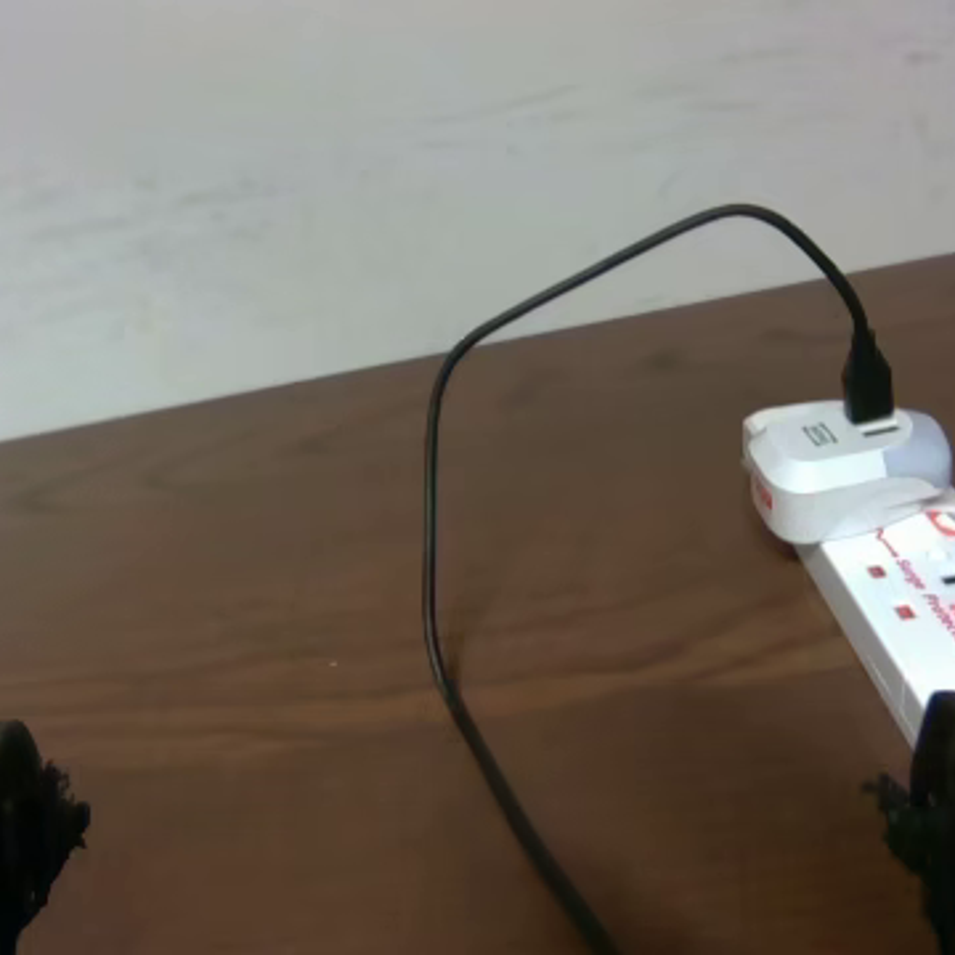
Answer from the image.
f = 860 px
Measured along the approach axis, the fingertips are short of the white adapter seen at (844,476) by 216 millimeters.
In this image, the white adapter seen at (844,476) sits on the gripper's right.
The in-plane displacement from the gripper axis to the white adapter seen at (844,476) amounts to 141 millimeters right and 61 millimeters down.
